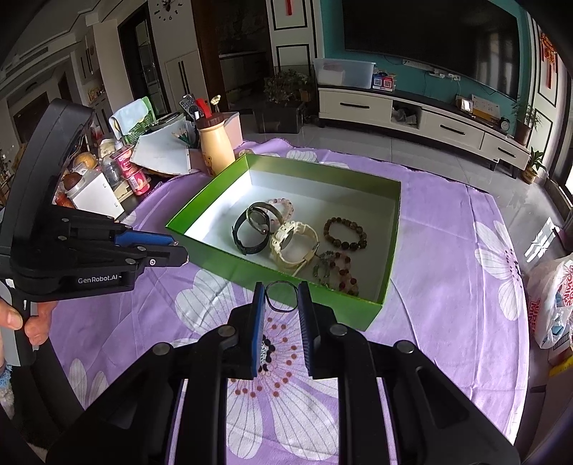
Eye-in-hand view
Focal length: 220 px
Is it the case that the point at <138, 346> lies farther from the camera than the point at <356, 217>? Write 1 for yes and 0 for no.
Answer: 0
Work out which of the point at <411, 250> and the point at <183, 355> is closer to the camera.
Answer: the point at <183, 355>
Give me the range from the camera to the point at <135, 319>. In m, please.
Answer: 0.249 m
Tell me the distance from the viewpoint to the point at <347, 174>. In m, please.
Answer: 0.324 m
How far are the point at <347, 174> and the point at <356, 217> from each other? In m, please.
Answer: 0.072 m
Depth of the point at <389, 191> from the viewer? In m, please.
Answer: 0.307 m
